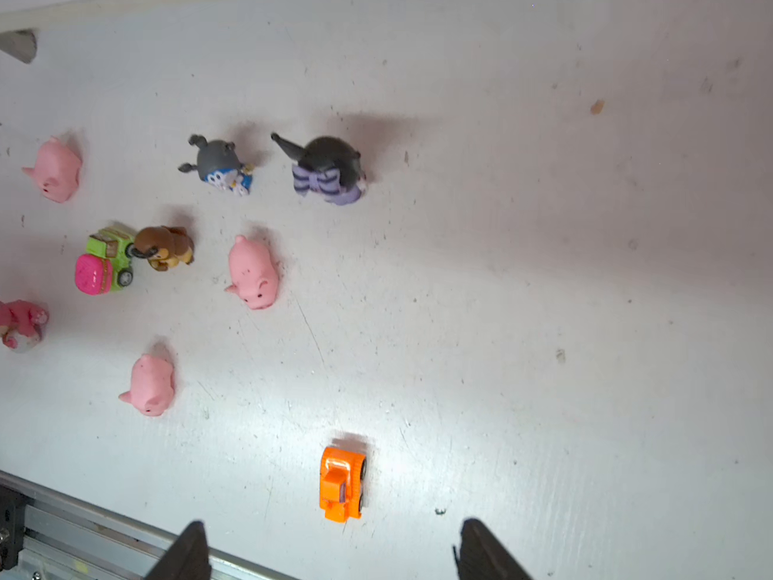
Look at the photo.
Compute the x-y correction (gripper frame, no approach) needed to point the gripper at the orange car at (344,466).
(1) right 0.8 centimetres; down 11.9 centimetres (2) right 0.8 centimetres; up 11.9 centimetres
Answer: 1
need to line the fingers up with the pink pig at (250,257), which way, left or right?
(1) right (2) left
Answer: 2
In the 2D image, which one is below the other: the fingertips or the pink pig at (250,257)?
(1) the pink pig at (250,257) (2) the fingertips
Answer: 2
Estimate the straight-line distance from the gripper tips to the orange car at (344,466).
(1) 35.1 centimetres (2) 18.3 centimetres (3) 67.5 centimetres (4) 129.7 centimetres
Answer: 2
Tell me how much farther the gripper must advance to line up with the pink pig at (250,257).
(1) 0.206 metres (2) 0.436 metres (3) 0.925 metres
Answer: 1
